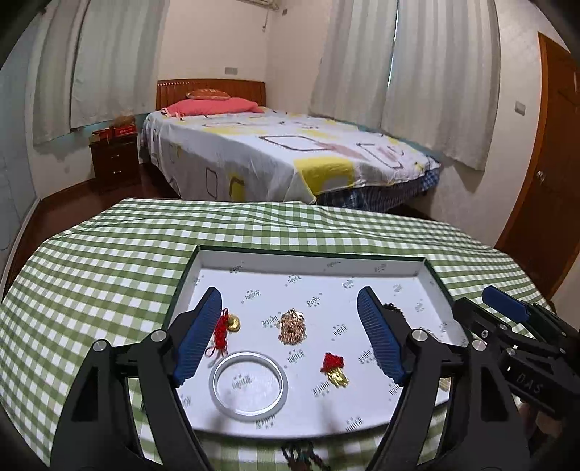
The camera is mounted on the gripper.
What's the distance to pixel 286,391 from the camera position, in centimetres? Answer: 16.2
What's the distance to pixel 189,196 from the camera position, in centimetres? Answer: 101.9
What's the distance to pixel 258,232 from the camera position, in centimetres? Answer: 36.0
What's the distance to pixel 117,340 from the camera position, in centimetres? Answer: 16.8
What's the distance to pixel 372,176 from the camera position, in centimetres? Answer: 72.9
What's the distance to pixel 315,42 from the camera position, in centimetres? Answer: 171.2
